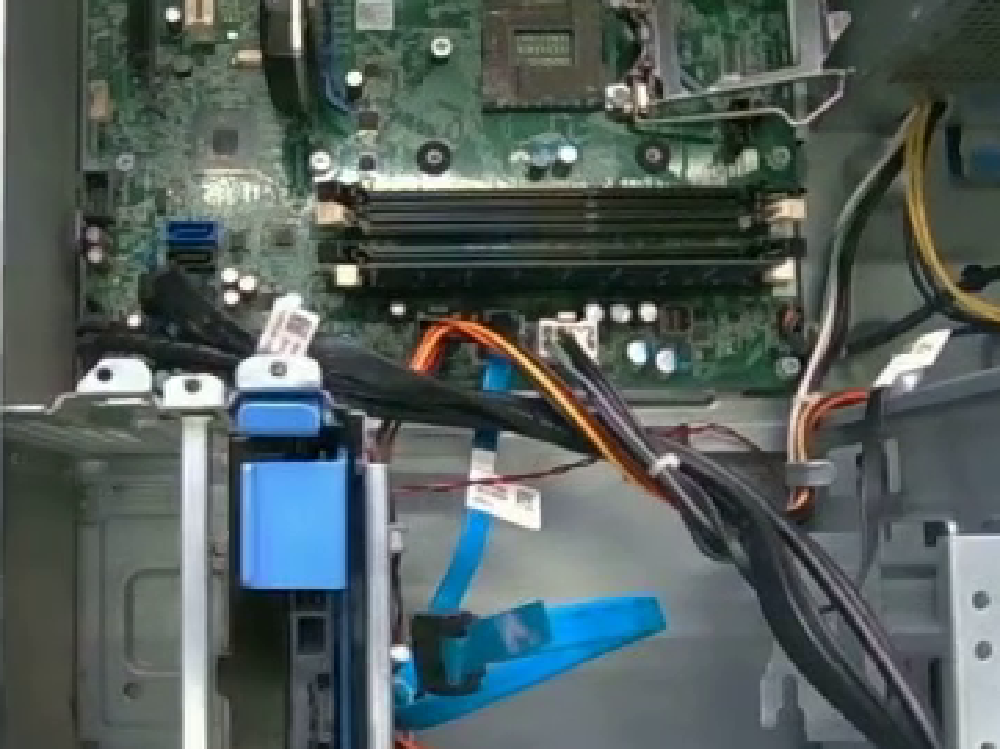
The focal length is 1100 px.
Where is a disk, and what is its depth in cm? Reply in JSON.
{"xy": [296, 609], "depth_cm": 23.0}
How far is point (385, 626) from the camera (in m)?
0.24
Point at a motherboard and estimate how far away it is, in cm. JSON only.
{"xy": [498, 53], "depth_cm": 37.5}
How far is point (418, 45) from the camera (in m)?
0.38
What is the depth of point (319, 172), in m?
0.37
